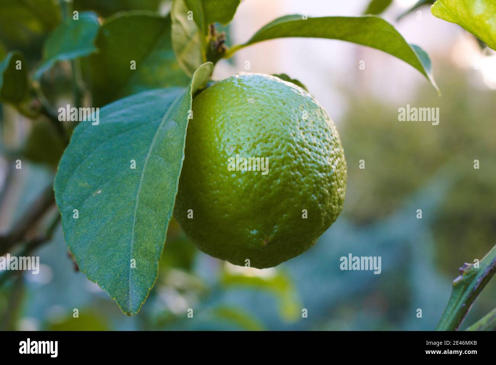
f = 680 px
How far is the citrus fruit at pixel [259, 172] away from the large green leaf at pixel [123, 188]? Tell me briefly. That's roughly 46 mm.
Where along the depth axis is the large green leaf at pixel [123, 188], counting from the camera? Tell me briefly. Close to 229 mm.
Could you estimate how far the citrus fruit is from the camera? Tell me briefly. The depth is 234 mm.
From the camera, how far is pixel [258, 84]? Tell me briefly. Maybe 249 mm.
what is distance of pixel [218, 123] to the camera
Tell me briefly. Somewhere near 240 mm.
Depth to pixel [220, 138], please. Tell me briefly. Around 238 mm.
